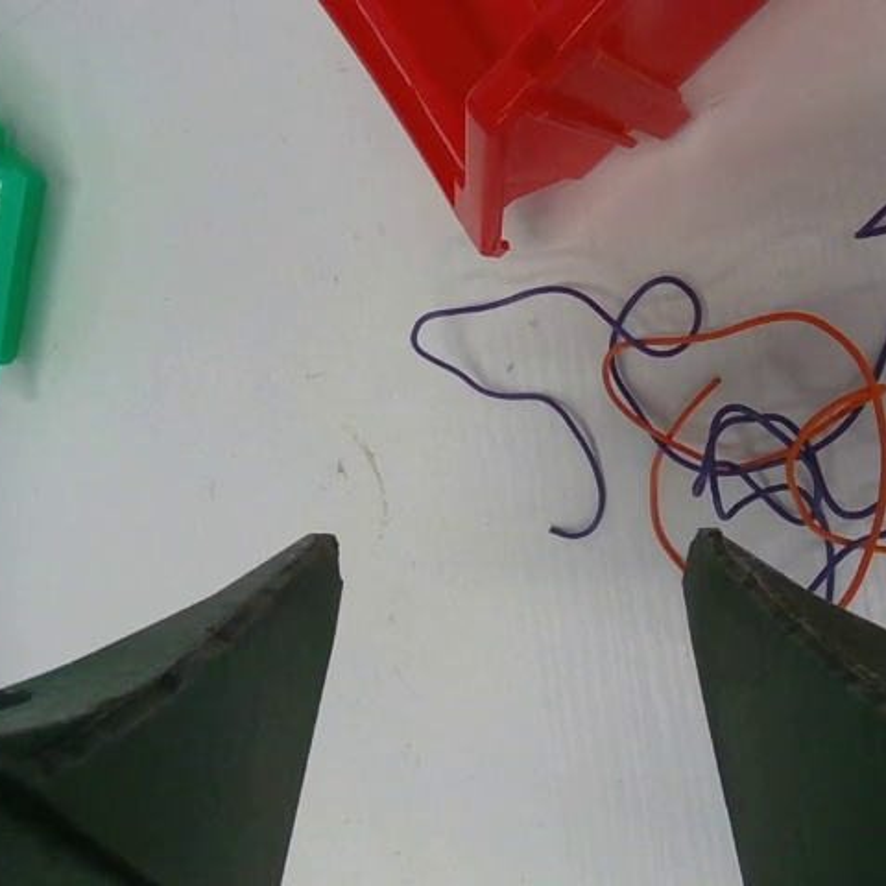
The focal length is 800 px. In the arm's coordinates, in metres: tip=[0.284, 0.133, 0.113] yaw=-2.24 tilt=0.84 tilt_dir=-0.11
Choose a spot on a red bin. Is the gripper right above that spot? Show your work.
Red bin: at (550, 76)
Spot straight below the gripper: (692, 451)
Offset right in the image ≈ -0.004 m
Offset up in the image ≈ 0.087 m
Image right, in the arm's axes = (cos(yaw), sin(yaw)) = (cos(-2.24), sin(-2.24)) = (-0.620, -0.784)
Image up, in the arm's axes = (-sin(yaw), cos(yaw)) = (0.784, -0.620)
Move = offset right · image right + offset up · image up = -0.004 · (-0.620, -0.784) + 0.087 · (0.784, -0.620) = (0.071, -0.051) m
Target = tip + move = (0.284, 0.133) + (0.071, -0.051) = (0.355, 0.082) m
Distance to move = √(0.071² + (-0.051)²) = 0.087 m
Lined up (within 0.02 m)? 0.087 ≥ 0.02, so no
